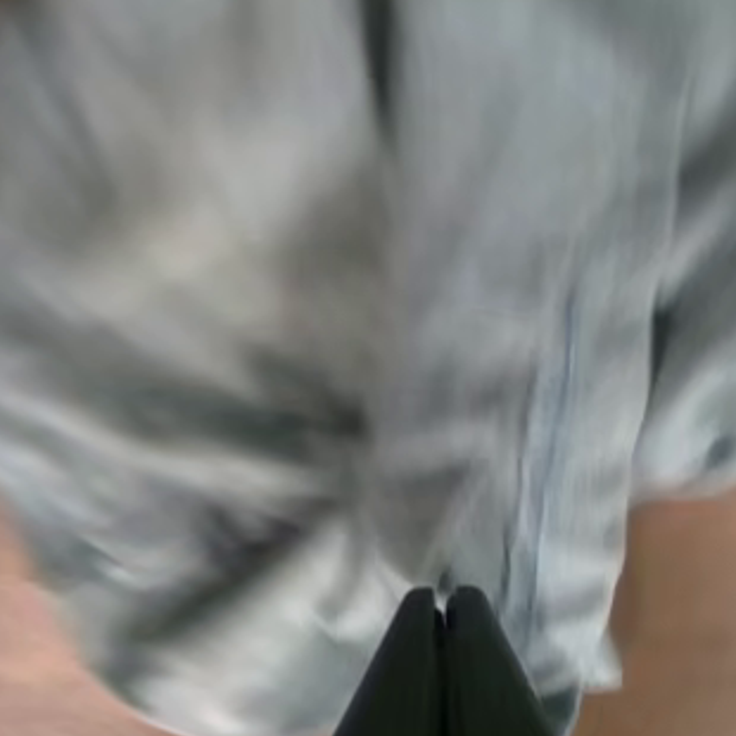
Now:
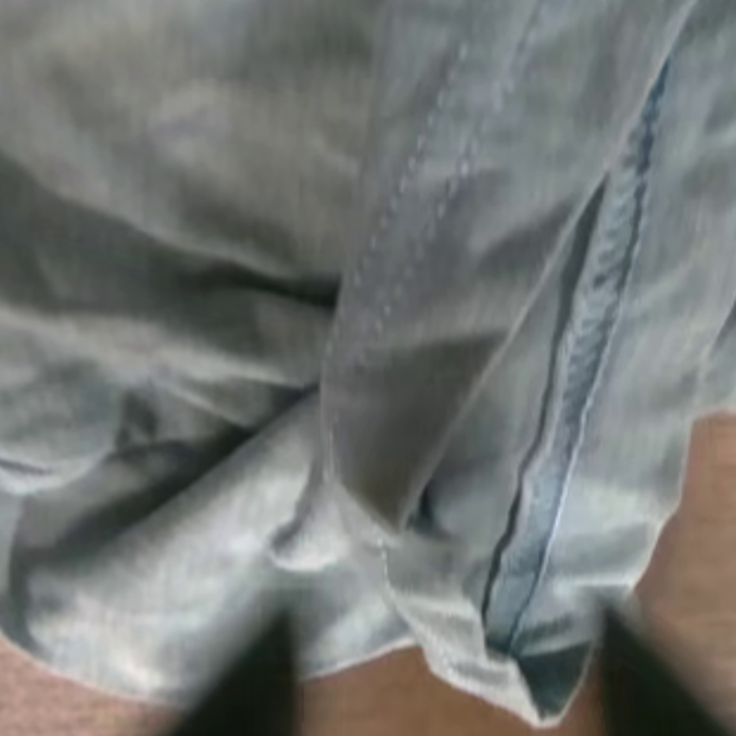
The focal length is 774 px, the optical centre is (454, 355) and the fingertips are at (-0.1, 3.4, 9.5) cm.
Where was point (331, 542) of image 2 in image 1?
[367, 608]
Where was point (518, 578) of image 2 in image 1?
[516, 630]
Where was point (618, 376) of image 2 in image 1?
[567, 475]
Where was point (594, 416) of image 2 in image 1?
[554, 504]
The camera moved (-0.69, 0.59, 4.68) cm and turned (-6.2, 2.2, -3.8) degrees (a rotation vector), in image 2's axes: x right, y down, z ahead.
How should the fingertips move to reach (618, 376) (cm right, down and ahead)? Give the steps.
Same point in image 1: (567, 475)
Lens distortion: small
Without the rotation = (567, 475) rotated by (6.2, -2.2, 3.8) degrees = (530, 396)
Parallax in x = 530 − 618 = -88 px
Pixels from centre = 530 − 454 = 76 px
Depth = (focal length × move right − pixels from centre × move ahead) ÷ parallax = (774 × (-0.69) − 76 × 4.68) ÷ (-88) = (-534.06 − 355.68) ÷ (-88) = -889.74 ÷ (-88) = 10.1 cm
Right of the camera = (x − centre x) × depth ÷ focal length = (618 − 454) × 10.1 ÷ 774 = 2.1 cm
Down from the camera = (y − centre y) × depth ÷ focal length = (376 − 355) × 10.1 ÷ 774 = 0.3 cm
From the fingertips = (right, down, depth) − fingertips = (2.1, 0.3, 10.1) − (-0.1, 3.4, 9.5) = (2.2, -3.1, 0.6) cm
Would closing now pinch that exact spot? no
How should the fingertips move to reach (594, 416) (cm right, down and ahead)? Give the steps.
Same point in image 1: (554, 504)
Lens distortion: small
Without the rotation = (554, 504) rotated by (6.2, -2.2, 3.8) degrees = (515, 423)
Parallax in x = 515 − 594 = -79 px
Pixels from centre = 515 − 454 = 61 px
Depth = (focal length × move right − pixels from centre × move ahead) ÷ parallax = (774 × (-0.69) − 61 × 4.68) ÷ (-79) = (-534.06 − 285.48) ÷ (-79) = -819.54 ÷ (-79) = 10.4 cm
Right of the camera = (x − centre x) × depth ÷ focal length = (594 − 454) × 10.4 ÷ 774 = 1.9 cm
Down from the camera = (y − centre y) × depth ÷ focal length = (416 − 355) × 10.4 ÷ 774 = 0.8 cm
From the fingertips = (right, down, depth) − fingertips = (1.9, 0.8, 10.4) − (-0.1, 3.4, 9.5) = (2.0, -2.6, 0.9) cm
Would closing now pinch that exact spot? no
